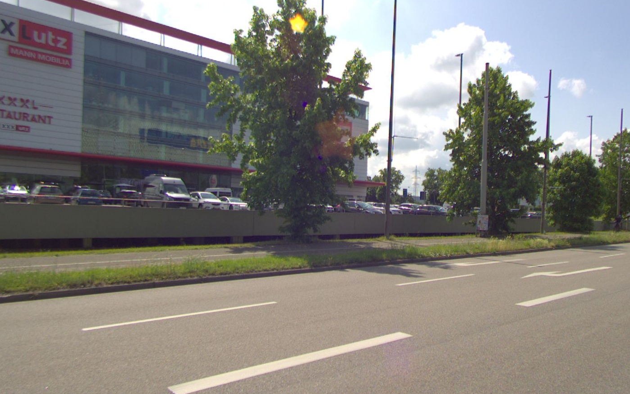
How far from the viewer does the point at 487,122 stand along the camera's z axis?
25.3m

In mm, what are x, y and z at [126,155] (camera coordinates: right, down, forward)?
(-28889, -6134, 70158)

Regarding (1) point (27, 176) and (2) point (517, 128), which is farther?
(1) point (27, 176)

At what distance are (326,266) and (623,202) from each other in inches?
1626

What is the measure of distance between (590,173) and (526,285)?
3229cm

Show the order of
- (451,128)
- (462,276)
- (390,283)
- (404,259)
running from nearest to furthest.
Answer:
1. (390,283)
2. (462,276)
3. (404,259)
4. (451,128)

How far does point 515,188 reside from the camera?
25.6 metres

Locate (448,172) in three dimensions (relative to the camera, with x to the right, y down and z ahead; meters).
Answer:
(8.55, -1.49, 28.32)

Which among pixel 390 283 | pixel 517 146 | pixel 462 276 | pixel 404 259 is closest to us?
pixel 390 283

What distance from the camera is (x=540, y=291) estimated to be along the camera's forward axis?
8.61 meters

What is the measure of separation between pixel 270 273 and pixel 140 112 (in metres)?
67.7

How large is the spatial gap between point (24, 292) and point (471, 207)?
84.7ft

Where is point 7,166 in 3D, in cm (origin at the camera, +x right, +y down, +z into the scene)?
(-4039, -383, 6072)

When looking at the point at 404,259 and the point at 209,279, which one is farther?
the point at 404,259

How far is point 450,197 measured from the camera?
3036 centimetres

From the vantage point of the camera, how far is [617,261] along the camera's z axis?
14538mm

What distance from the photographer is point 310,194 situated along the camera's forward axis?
18621mm

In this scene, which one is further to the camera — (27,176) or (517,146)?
(27,176)

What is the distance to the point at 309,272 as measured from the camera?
1128 cm

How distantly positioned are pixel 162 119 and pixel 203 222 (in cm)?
5766

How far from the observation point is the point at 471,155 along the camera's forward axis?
90.9ft

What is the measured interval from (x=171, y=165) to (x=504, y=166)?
53317 mm

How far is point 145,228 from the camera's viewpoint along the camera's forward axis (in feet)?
64.8
